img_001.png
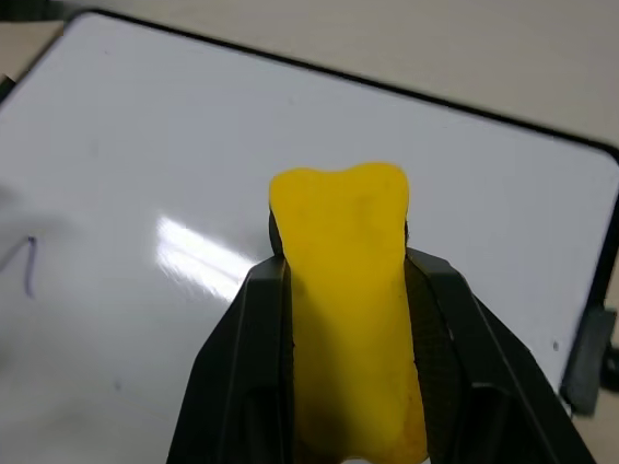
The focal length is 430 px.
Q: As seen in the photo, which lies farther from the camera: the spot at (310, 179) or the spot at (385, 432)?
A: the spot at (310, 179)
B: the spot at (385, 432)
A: A
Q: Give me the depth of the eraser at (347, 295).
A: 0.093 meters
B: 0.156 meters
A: A
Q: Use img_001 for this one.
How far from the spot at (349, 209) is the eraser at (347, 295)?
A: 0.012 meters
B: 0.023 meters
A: B
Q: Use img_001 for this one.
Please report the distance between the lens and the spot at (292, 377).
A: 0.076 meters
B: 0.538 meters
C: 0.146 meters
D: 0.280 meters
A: A
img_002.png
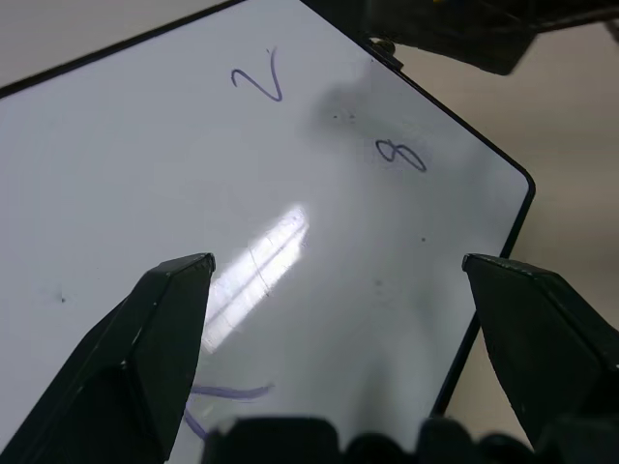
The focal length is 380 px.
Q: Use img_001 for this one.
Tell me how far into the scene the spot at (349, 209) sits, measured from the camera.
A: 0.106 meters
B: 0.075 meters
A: A
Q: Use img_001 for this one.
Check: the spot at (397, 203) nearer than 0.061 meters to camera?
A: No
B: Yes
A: A
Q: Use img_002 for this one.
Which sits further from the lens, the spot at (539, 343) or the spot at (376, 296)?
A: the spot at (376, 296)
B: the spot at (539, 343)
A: A
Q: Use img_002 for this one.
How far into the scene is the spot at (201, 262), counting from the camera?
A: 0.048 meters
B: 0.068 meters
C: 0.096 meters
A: C
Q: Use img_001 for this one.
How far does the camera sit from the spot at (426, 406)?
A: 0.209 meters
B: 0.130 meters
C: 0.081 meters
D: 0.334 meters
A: C
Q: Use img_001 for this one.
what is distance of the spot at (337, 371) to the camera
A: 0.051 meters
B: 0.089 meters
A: B
